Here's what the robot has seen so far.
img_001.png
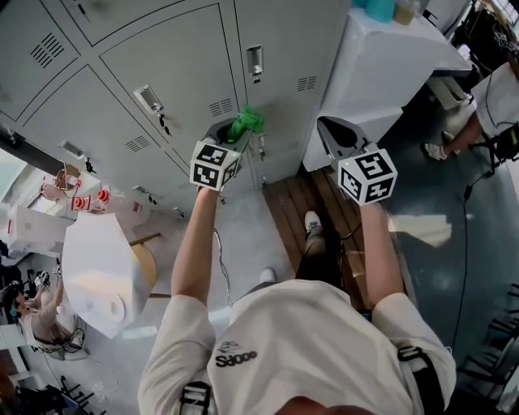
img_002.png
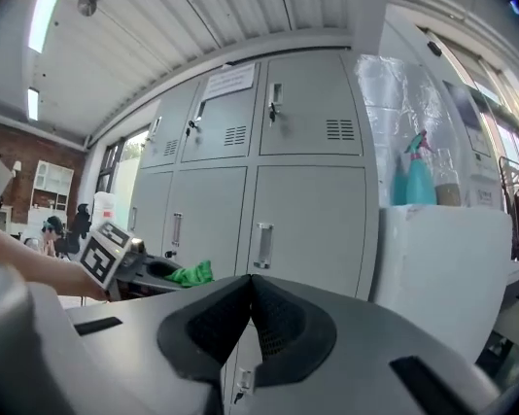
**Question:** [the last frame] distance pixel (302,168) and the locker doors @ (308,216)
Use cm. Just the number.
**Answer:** 12.0

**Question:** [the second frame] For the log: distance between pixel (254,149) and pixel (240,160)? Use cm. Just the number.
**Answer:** 5.1

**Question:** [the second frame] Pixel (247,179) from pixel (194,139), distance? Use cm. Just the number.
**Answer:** 27.4

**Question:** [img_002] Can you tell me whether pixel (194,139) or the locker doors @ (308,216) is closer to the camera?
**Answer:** locker doors @ (308,216)

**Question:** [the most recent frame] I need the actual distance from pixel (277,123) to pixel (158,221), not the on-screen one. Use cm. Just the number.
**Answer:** 52.4

